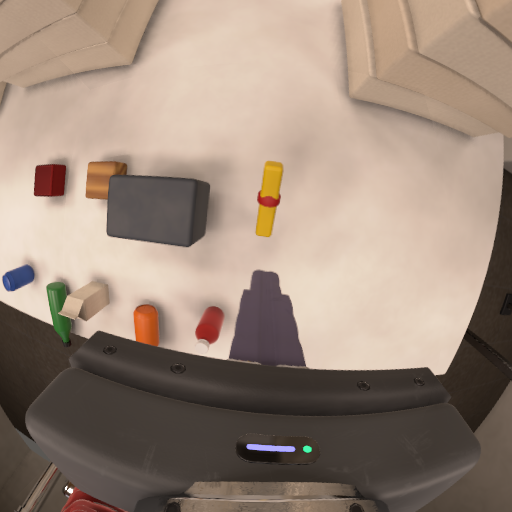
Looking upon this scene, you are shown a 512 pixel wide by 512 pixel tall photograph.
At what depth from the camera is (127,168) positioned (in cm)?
52.0

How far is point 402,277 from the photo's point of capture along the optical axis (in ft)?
1.871

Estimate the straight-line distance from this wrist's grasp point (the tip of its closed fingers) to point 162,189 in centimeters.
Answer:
28.0

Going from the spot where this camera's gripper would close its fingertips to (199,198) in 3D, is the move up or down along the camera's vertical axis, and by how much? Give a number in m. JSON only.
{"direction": "up", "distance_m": 0.125}

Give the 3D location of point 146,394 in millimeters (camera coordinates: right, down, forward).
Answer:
(-29, 36, 53)

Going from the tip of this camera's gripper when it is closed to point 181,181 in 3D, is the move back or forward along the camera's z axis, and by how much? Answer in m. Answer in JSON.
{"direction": "forward", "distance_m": 0.178}

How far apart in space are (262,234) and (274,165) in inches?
4.83

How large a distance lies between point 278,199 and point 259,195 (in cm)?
3.0

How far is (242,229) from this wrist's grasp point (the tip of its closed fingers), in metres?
0.357

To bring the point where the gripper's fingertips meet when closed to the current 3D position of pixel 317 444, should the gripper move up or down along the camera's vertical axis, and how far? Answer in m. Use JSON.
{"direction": "down", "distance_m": 0.020}

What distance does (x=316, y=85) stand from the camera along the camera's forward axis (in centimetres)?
46.5

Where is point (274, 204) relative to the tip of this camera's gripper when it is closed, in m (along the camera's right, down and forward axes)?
(0.021, -0.102, 0.160)

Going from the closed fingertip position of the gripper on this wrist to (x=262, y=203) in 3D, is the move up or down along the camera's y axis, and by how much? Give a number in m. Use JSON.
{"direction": "up", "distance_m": 0.103}

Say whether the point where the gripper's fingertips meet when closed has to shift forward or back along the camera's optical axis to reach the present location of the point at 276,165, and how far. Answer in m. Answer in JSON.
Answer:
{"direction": "forward", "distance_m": 0.126}

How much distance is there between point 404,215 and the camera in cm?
53.2

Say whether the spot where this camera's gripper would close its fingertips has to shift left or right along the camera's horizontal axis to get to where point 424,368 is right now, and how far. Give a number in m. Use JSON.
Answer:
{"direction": "right", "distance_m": 0.060}

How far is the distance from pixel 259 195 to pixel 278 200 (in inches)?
1.18

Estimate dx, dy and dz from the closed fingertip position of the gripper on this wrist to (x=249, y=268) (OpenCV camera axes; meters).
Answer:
(-0.022, 0.005, 0.366)

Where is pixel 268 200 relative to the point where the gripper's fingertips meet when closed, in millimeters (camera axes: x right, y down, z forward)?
(12, -107, 154)

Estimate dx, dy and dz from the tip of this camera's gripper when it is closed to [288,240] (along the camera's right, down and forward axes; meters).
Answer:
(0.067, -0.059, 0.348)
